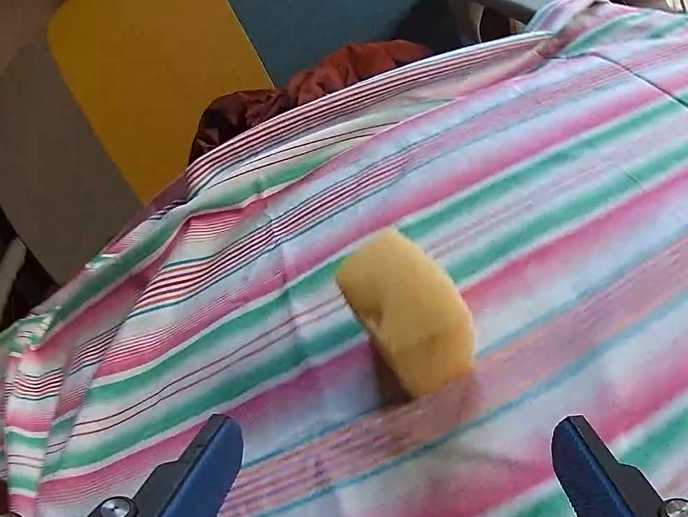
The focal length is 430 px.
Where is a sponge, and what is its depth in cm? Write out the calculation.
Position in the image: (409, 318)
Edges: (371, 335), (453, 283)
Span in pixels = sqrt((453 - 371)**2 + (335 - 283)**2) = 97 px
Real span ~ 3.8 cm
Distance from the camera = focal length * real span / span in pixels = 430 * 3.8 / 97 = 16.8 cm
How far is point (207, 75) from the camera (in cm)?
72.1
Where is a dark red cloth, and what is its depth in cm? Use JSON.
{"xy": [356, 69], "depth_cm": 57.3}
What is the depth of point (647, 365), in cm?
18.3
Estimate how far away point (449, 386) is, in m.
0.214
